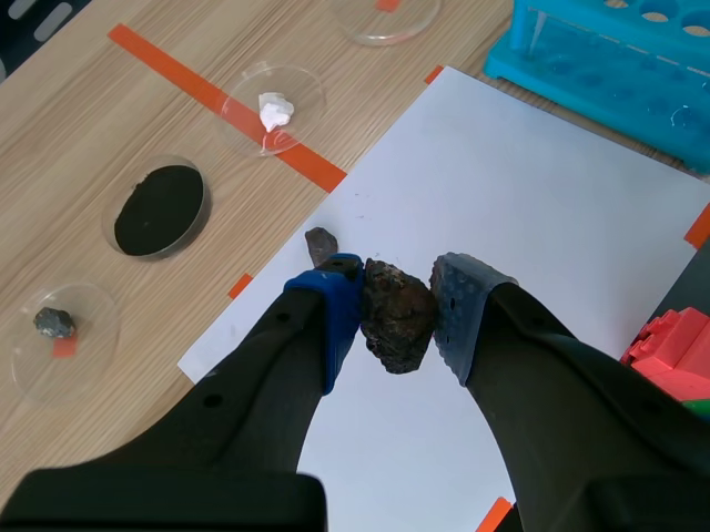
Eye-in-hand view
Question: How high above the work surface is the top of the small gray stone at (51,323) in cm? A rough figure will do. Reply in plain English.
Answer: Its top is 2 centimetres up.

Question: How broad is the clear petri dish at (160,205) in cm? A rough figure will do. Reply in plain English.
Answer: Probably around 10 centimetres.

